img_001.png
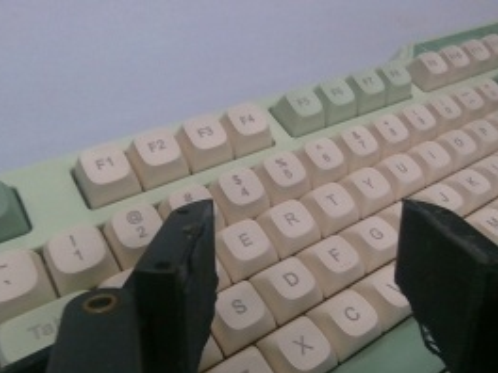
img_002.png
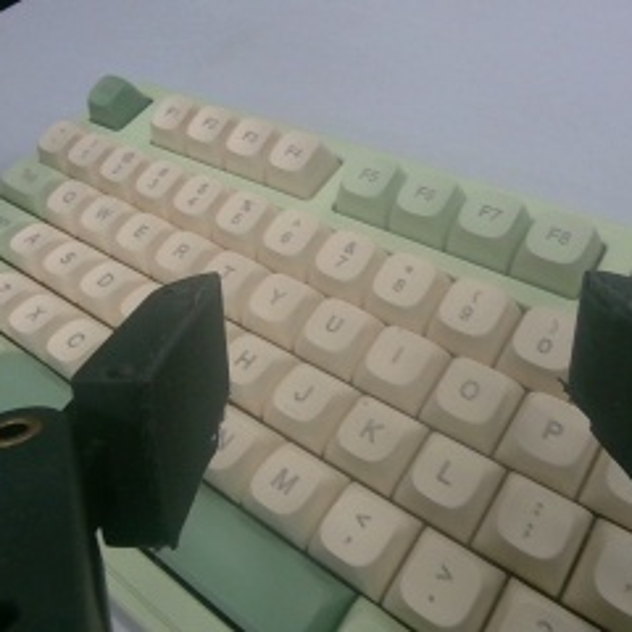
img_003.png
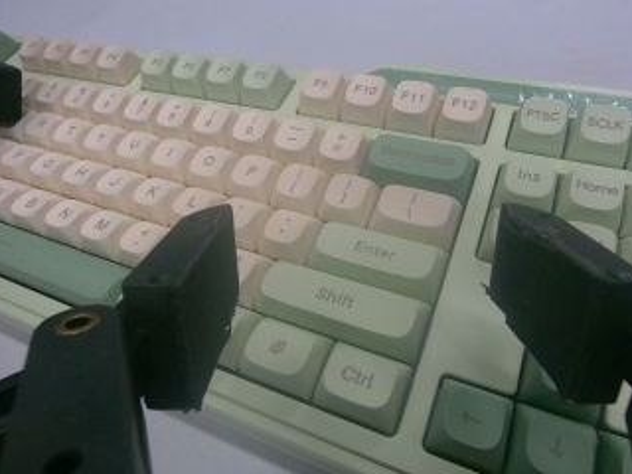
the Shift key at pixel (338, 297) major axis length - 1.9 inches.
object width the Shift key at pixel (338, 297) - 0.6 inches.
